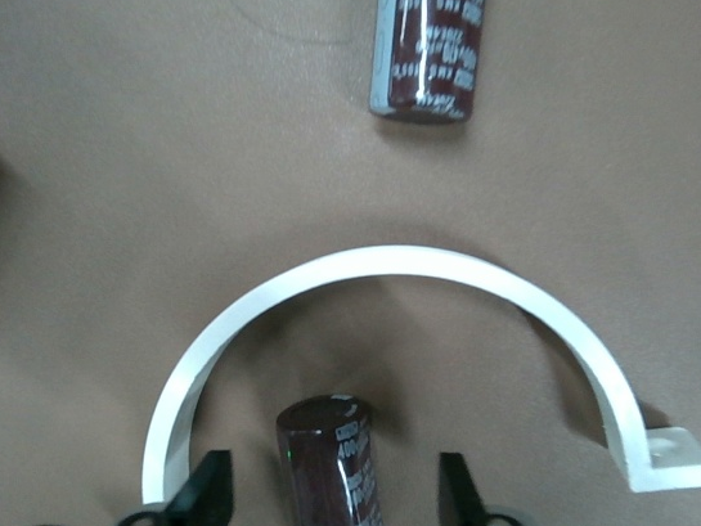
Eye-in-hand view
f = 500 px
Question: Quick one: fingertip distance to the white curved bracket located at x=663, y=458?
A: 63 millimeters
B: 105 millimeters
C: 175 millimeters
D: 38 millimeters
Answer: B

Question: Which gripper-frame move puts the fingers right at the glossy dark-brown cylindrical electrolytic capacitor located at x=323, y=431?
A: left: 2 millimeters, then up: 24 millimeters, then back: 10 millimeters
B: left: 2 millimeters, then down: 24 millimeters, then back: 10 millimeters
Answer: A

